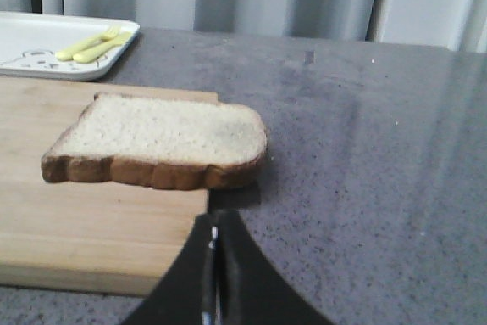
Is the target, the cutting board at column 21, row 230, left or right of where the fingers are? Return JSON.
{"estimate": "left"}
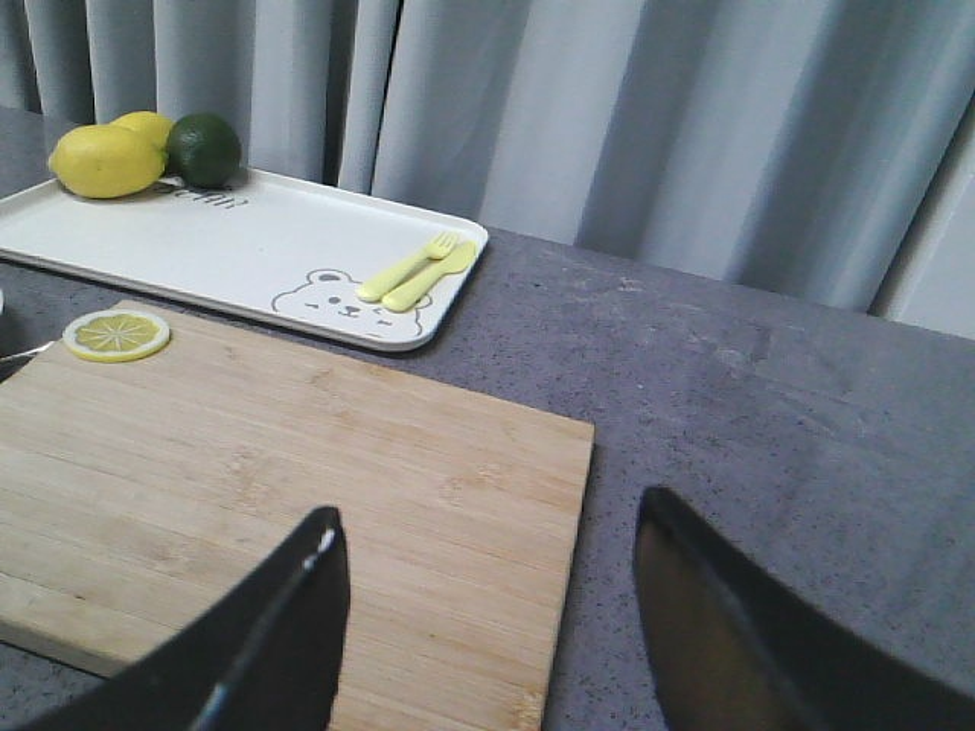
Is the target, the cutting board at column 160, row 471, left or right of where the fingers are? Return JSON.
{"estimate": "left"}
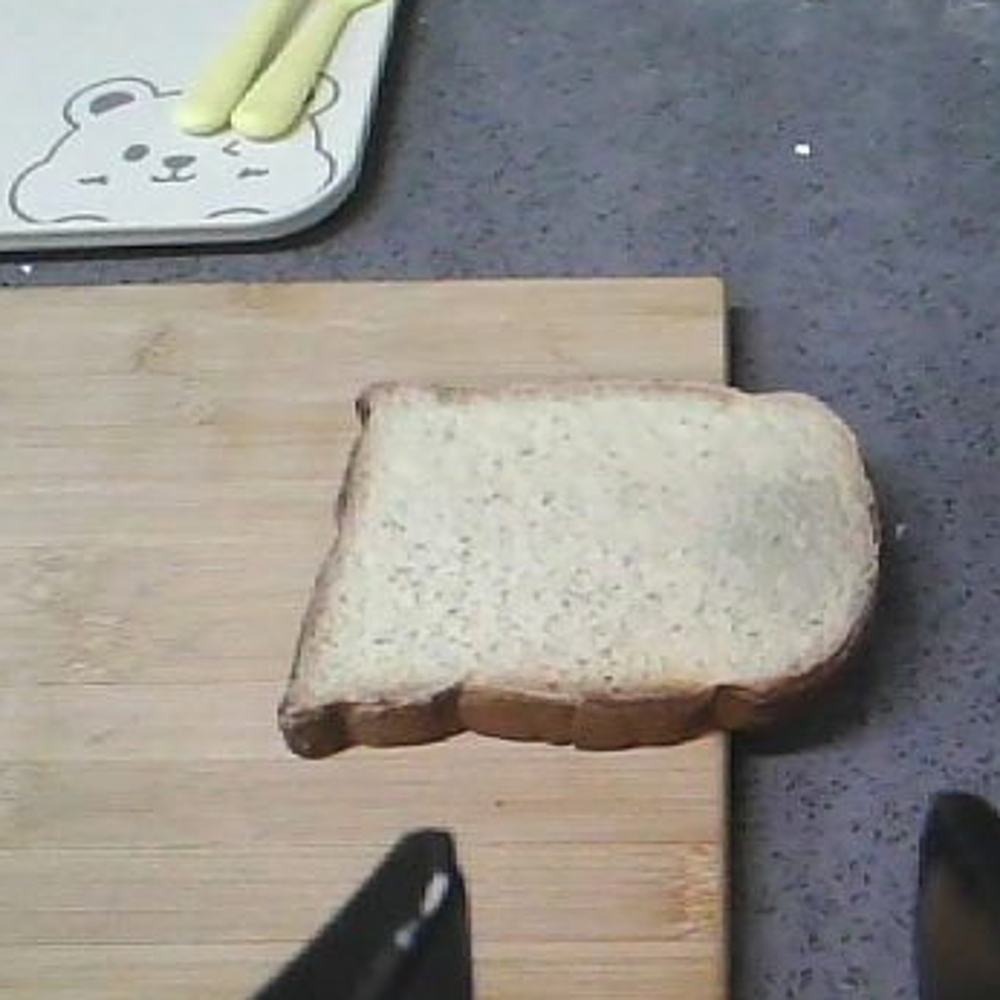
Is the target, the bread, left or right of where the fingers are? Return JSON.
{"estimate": "left"}
